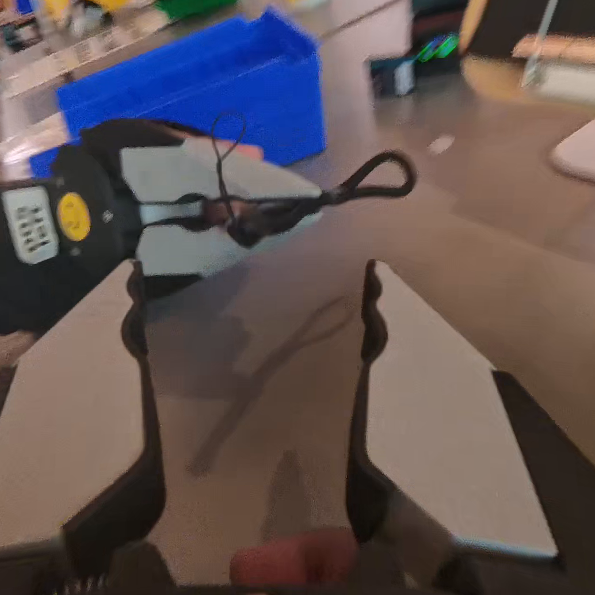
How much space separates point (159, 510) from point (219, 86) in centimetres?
39.3

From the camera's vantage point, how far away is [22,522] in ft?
0.195

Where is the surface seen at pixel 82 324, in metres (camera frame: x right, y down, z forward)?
(-0.048, 0.006, 0.098)

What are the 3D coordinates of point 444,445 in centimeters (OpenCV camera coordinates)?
(2.3, 2.4, 7.7)

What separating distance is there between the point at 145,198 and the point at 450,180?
270mm

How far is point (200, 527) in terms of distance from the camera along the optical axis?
234 millimetres

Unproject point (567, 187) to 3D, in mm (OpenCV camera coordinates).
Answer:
(194, -80, 359)

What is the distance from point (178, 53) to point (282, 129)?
0.216 metres

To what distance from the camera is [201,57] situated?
566 mm

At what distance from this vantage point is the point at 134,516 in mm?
68

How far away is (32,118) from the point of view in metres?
0.865

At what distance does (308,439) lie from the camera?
10.11 inches

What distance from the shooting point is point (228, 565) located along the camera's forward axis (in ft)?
0.715

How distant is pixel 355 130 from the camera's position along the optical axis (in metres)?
0.501

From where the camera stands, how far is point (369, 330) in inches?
4.29
